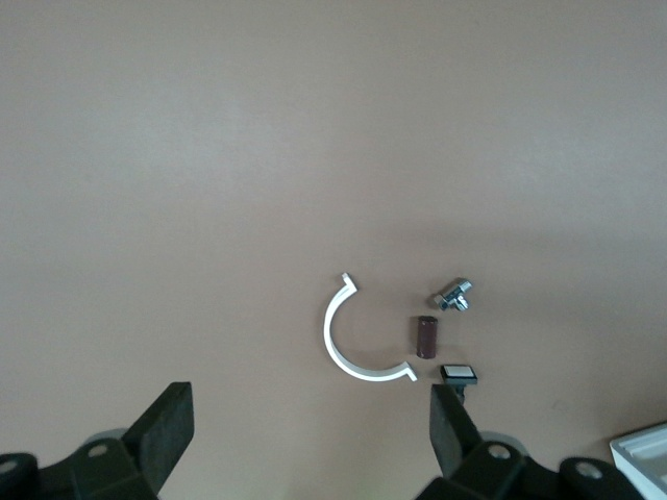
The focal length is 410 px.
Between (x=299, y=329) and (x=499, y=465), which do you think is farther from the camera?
(x=299, y=329)

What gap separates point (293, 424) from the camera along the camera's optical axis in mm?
670

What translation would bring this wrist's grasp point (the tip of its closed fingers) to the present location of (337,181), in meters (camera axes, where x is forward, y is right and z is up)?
(0.438, 0.011, 0.170)

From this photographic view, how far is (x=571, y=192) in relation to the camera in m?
0.602

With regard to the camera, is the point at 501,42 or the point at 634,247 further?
the point at 634,247

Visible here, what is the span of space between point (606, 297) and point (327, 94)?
1.742ft

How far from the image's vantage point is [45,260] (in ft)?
2.044

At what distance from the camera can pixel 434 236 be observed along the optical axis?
24.21 inches

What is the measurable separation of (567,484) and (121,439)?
0.393 feet

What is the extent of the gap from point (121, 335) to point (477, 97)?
0.659 meters

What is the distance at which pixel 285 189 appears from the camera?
23.78 inches

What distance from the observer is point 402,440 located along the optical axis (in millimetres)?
675

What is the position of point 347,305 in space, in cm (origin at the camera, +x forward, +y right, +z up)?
(63.4, 1.7, -8.0)

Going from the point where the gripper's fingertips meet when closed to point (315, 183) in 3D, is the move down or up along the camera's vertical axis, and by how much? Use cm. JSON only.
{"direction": "up", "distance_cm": 16.7}

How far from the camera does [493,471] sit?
0.320 feet

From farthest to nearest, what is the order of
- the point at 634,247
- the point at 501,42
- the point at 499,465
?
the point at 634,247 > the point at 501,42 > the point at 499,465

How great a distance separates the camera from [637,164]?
59.5 cm

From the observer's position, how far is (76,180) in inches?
23.71

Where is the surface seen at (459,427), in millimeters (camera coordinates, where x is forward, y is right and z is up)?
(118, 36, -51)

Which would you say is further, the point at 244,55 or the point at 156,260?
the point at 156,260

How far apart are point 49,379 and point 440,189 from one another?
0.698 m

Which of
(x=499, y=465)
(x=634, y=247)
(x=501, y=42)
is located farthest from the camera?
(x=634, y=247)

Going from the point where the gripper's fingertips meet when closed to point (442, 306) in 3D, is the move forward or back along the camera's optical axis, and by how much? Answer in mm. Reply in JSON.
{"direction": "forward", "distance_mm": 449}

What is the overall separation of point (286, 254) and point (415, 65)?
334 millimetres

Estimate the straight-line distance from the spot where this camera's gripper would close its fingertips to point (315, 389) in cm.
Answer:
52.0

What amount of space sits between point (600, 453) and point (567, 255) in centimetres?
35.2

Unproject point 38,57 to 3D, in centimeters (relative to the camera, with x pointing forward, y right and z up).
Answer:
(57.3, -42.7, 28.1)
